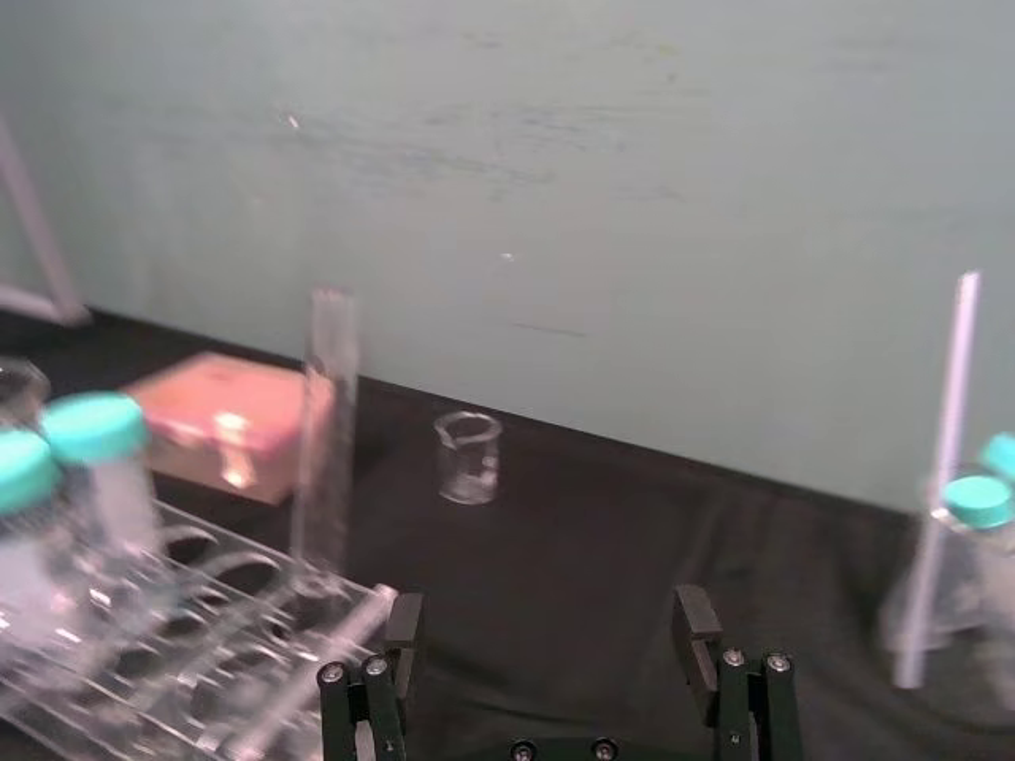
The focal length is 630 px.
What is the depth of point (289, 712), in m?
0.19
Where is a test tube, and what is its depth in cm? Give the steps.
Pixel: (333, 352)
Endpoints: (314, 594), (339, 291)
Apparent span = sqrt((339 - 314)**2 + (594 - 291)**2) = 304 px
Actual span ~ 11.2 cm
Distance from the camera = focal length * actual span / apparent span = 630 * 11.2 / 304 = 23.2 cm
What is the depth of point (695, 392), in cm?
75.0
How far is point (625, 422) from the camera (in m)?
0.81
